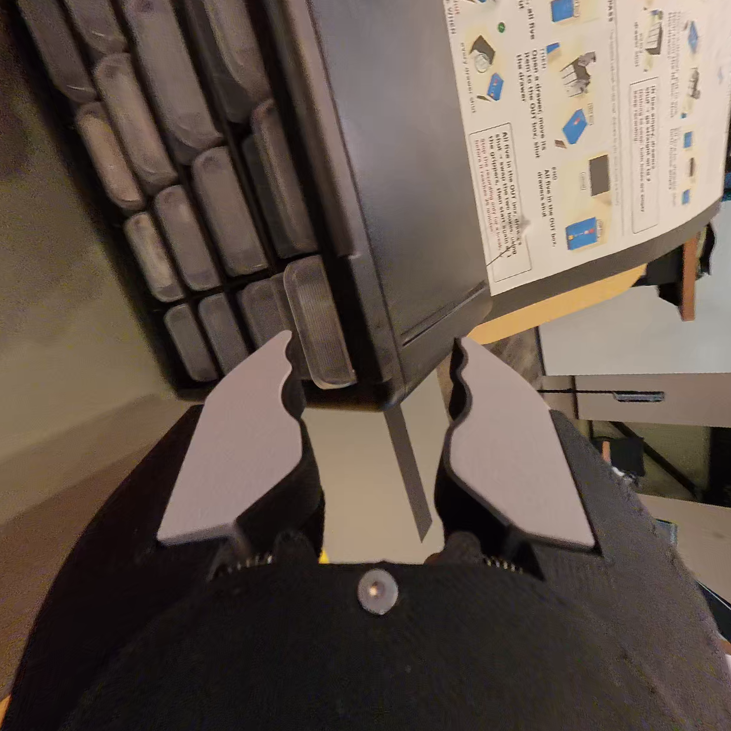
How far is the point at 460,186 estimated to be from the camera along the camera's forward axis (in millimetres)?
211

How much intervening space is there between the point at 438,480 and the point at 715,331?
4.91 m

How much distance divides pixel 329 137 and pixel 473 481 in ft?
0.40

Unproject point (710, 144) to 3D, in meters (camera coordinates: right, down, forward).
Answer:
(0.372, -0.238, 0.343)

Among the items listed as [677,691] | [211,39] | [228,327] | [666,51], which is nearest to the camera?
[677,691]

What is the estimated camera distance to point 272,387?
0.10m

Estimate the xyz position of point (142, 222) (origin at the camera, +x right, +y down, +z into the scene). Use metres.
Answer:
(-0.139, -0.089, 0.213)

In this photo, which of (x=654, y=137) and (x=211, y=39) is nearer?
(x=211, y=39)

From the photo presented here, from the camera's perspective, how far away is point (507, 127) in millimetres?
277

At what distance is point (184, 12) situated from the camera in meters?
0.14

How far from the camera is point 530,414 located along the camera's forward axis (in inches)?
3.40

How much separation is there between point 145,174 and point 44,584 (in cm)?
25.4

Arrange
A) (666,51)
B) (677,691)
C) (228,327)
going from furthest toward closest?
(666,51) → (228,327) → (677,691)

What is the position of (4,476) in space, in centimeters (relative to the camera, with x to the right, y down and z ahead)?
(-21.2, 6.5, 20.3)

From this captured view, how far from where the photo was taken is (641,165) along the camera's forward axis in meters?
0.30

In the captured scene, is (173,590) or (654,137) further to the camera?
(654,137)

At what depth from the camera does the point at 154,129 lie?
0.572ft

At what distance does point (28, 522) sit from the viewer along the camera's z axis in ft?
0.69

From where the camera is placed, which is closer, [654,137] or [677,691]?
[677,691]

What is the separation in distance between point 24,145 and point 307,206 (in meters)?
0.22

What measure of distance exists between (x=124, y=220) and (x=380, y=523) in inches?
17.90

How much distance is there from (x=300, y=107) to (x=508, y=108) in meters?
0.25

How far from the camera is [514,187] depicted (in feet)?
0.96
